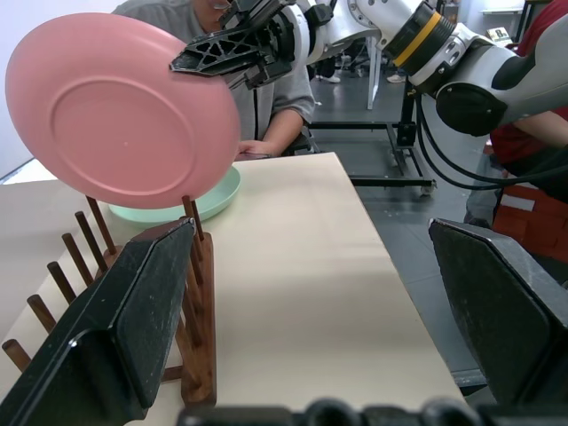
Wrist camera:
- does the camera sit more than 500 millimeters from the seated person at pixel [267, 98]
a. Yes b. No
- a. Yes
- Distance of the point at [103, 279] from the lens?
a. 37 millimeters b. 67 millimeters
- b. 67 millimeters
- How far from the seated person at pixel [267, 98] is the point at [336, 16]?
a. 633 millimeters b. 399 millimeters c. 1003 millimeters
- a. 633 millimeters
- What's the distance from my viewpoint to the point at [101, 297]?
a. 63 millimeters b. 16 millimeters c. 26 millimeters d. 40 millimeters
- a. 63 millimeters
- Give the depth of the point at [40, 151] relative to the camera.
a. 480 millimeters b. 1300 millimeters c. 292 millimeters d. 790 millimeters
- c. 292 millimeters
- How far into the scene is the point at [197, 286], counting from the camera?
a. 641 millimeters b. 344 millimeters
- b. 344 millimeters
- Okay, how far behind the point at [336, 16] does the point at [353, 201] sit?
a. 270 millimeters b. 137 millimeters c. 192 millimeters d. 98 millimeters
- c. 192 millimeters
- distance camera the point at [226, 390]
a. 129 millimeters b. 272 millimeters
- b. 272 millimeters
